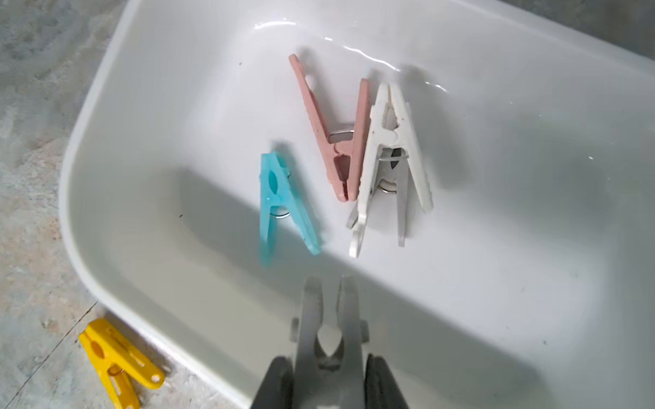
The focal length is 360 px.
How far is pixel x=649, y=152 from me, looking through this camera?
0.138 m
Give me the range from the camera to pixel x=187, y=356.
0.142 m
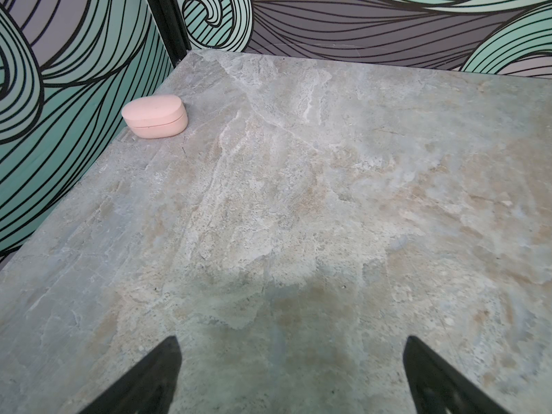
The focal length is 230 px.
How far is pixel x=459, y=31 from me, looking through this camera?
0.311 m
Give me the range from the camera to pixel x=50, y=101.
0.252 m
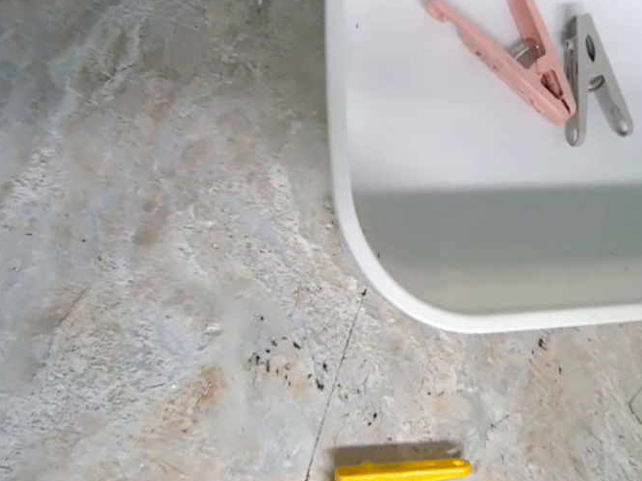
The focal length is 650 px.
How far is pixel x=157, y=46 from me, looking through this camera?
0.264 m
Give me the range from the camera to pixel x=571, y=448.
0.286 m
